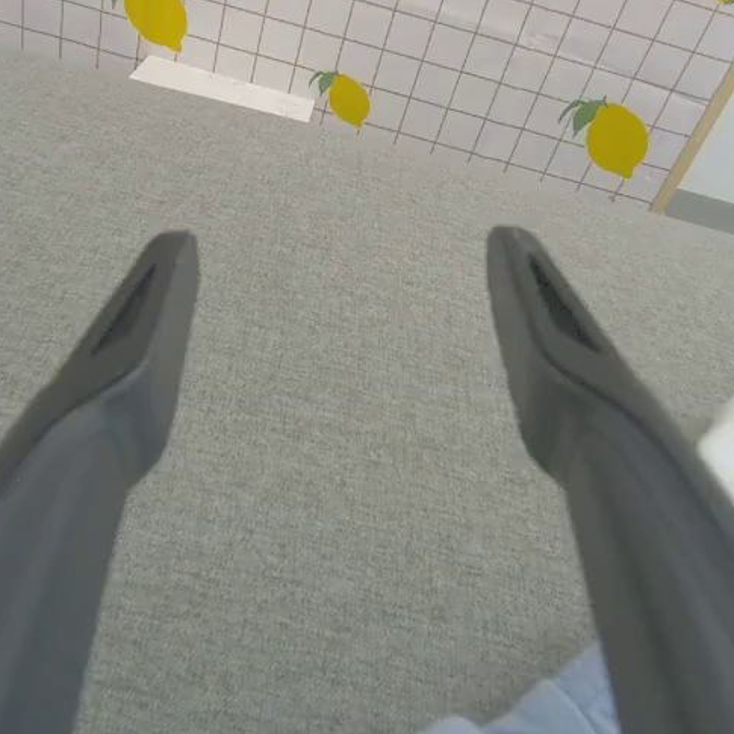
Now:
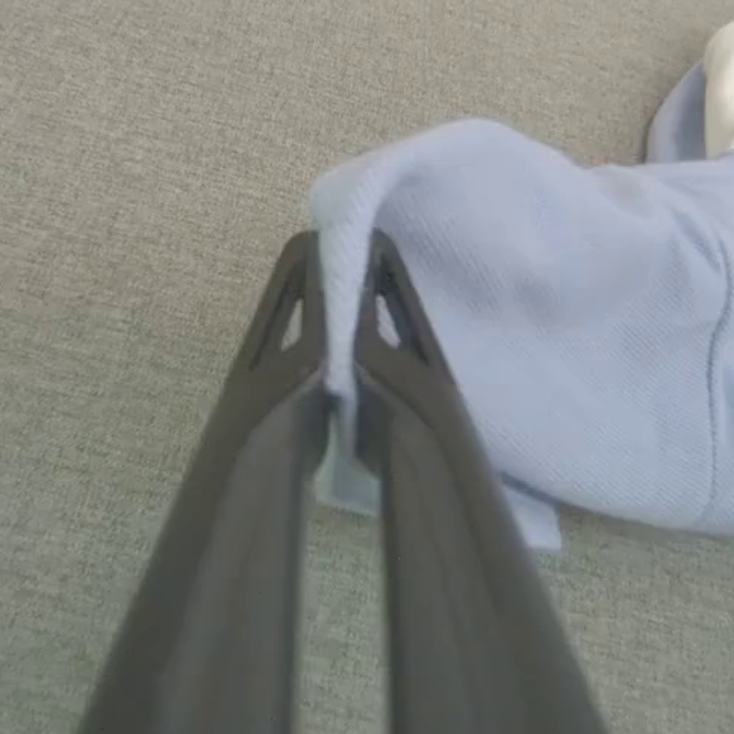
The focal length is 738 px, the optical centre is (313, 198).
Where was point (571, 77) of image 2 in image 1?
[373, 293]
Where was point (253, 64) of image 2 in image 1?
[44, 290]
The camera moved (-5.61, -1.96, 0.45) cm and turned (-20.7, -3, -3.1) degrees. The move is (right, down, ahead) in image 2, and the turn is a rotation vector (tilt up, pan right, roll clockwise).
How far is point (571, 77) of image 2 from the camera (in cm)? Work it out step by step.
Same point in image 1: (373, 293)
Lens distortion: small
Corrected for the turn = (373, 293) rotated by (20.7, 3, 3.1) degrees = (416, 27)
Shift in x = 416 − 571 = -155 px
Pixels from centre = 416 − 313 = 103 px
Depth = (focal length × move right − pixels from centre × move ahead) ÷ shift = (738 × (-5.61) − 103 × 0.45) ÷ (-155) = (-4140.18 − 46.35) ÷ (-155) = -4186.53 ÷ (-155) = 27.0 cm
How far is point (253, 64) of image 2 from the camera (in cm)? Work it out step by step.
Same point in image 1: (44, 290)
Lens distortion: small
Corrected for the turn = (44, 290) rotated by (20.7, 3, 3.1) degrees = (84, 6)
Shift in x = 84 − 253 = -169 px
Pixels from centre = 84 − 313 = -229 px
Depth = (focal length × move right − pixels from centre × move ahead) ÷ shift = (738 × (-5.61) − (-229) × 0.45) ÷ (-169) = (-4140.18 − (-103.05)) ÷ (-169) = -4037.13 ÷ (-169) = 23.9 cm
